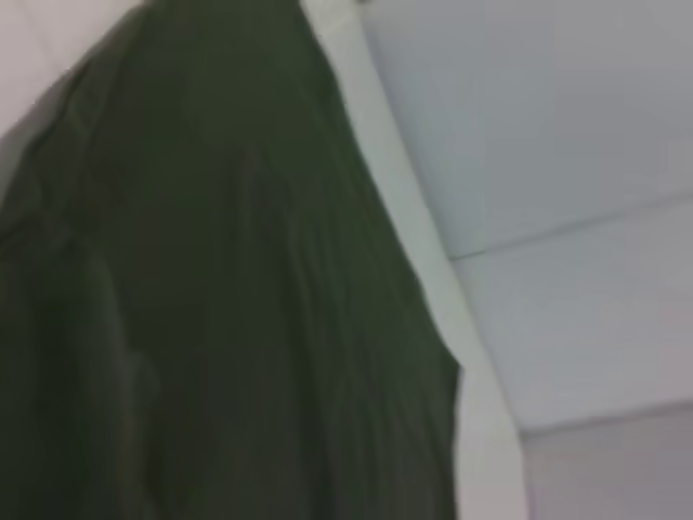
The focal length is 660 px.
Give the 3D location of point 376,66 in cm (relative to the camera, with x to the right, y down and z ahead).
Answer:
(4.4, -23.4, 78.2)

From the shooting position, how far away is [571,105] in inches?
31.10

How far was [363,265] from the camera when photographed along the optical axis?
0.539m

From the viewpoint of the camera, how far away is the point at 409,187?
78.9 cm

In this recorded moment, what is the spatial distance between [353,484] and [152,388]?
194 mm

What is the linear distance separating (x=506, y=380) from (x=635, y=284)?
24.8 centimetres

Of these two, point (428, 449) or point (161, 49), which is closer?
point (161, 49)

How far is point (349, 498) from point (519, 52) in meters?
0.572

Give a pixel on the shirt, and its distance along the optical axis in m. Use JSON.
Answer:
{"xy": [218, 326], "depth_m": 0.313}

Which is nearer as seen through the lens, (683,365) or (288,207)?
(288,207)

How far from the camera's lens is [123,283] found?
256 mm

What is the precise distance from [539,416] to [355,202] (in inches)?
26.20

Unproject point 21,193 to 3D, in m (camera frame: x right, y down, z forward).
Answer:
(-0.105, -0.024, 0.220)

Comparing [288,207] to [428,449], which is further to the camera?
[428,449]

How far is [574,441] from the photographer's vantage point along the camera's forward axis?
3.487 feet

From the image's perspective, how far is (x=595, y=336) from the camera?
0.967 m

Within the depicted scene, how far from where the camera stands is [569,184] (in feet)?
2.768

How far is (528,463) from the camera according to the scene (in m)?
1.062
